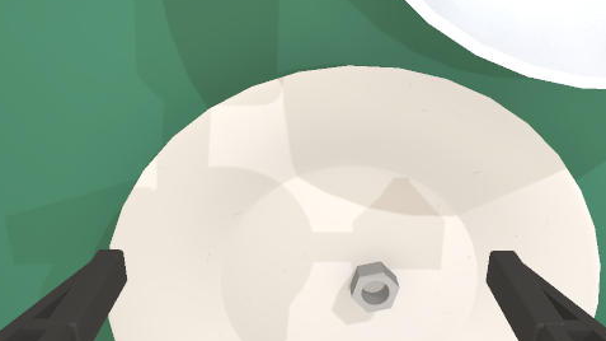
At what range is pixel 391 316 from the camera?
21.1cm

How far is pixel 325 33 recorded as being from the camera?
17.8 cm

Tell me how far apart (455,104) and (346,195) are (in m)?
0.052

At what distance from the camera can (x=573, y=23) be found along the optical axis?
0.150 meters

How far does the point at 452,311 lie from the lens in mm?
210

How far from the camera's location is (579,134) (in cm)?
18.9

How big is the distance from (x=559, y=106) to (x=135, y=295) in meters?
0.168

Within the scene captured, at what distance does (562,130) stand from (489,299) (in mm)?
71

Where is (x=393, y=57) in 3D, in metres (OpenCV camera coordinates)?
(0.031, -0.039, 0.180)

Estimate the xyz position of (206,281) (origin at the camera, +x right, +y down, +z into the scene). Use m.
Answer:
(-0.037, 0.043, 0.204)

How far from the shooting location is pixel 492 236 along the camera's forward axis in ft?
0.639

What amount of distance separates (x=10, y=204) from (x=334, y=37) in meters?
0.137

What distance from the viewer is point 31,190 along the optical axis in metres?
0.198

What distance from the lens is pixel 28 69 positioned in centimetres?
18.3

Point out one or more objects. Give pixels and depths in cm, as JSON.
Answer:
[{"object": "plate", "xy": [327, 205], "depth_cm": 19.5}, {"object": "nut", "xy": [377, 297], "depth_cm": 20.4}]
